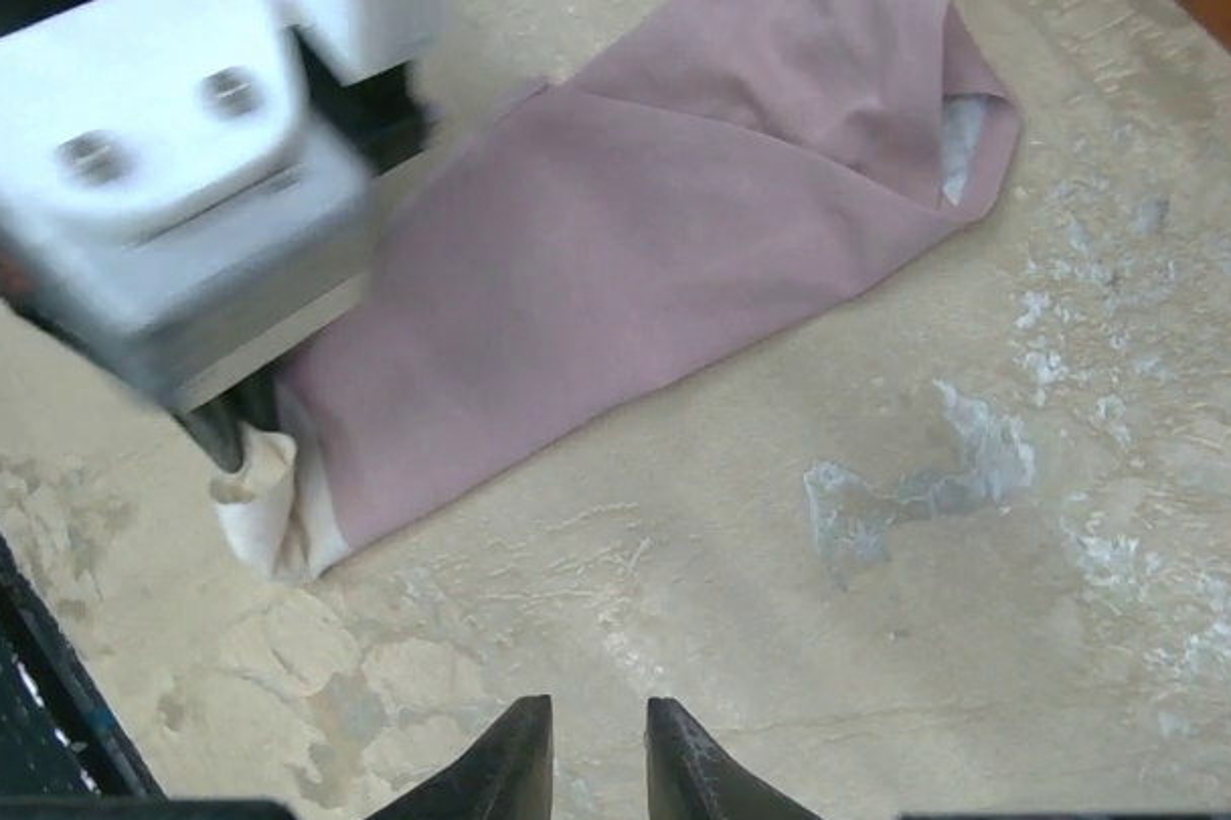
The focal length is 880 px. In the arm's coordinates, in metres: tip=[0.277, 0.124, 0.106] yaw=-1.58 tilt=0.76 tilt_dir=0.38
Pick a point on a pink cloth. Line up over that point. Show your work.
Pink cloth: at (695, 193)
Where the gripper would land: (719, 613)
Gap right in the picture ≈ -0.007 m
Gap up in the picture ≈ 0.116 m
Picture right, in the arm's axes = (cos(yaw), sin(yaw)) = (cos(-1.58), sin(-1.58)) = (-0.009, -1.000)
Picture up, in the arm's axes = (-sin(yaw), cos(yaw)) = (1.000, -0.009)
Move = gap right × picture right + gap up × picture up = -0.007 × (-0.009, -1.000) + 0.116 × (1.000, -0.009) = (0.116, 0.006) m
New position = tip + move = (0.277, 0.124) + (0.116, 0.006) = (0.393, 0.130) m
Distance to move = √(0.116² + 0.006²) = 0.116 m
Lined up to begin with (within 0.02 m)? 0.116 ≥ 0.02, so no
